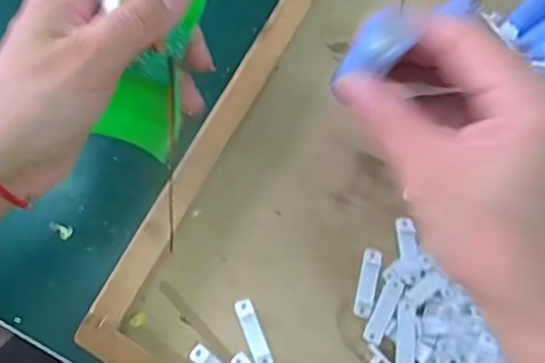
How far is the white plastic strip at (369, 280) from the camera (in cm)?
35.1
